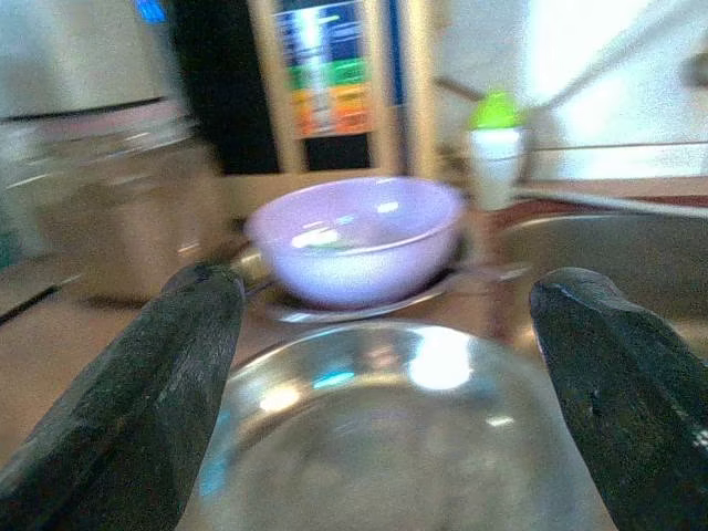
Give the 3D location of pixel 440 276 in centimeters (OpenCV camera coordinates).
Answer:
(5.7, 0.8, 29.5)

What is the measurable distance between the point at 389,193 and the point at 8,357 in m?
0.299

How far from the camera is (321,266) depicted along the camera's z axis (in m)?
0.252

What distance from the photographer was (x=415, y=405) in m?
0.215

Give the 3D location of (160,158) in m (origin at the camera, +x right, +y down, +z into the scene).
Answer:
(-0.138, -0.075, 0.315)

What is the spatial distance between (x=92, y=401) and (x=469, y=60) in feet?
1.697

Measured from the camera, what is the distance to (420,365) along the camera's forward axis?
22.3cm

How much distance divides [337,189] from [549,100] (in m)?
0.282

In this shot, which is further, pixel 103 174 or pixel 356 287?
pixel 103 174

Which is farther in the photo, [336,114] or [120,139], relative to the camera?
[336,114]

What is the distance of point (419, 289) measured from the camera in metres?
0.282

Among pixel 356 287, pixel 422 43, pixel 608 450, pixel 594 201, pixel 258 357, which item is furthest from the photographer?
pixel 594 201

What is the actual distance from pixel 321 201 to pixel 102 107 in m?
0.164

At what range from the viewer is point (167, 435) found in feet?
0.213

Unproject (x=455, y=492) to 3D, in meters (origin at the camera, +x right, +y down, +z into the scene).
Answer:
(0.040, 0.091, 0.177)

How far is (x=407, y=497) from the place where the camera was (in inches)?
7.00

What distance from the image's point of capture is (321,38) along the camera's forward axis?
35.8 cm

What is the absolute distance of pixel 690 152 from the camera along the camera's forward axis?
1.564 feet

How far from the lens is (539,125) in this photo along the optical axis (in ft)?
1.635

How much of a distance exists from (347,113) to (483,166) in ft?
0.471

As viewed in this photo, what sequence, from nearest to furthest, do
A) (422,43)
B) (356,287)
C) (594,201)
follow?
(356,287) < (422,43) < (594,201)

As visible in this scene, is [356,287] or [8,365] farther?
[8,365]

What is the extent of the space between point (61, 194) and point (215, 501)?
249 mm
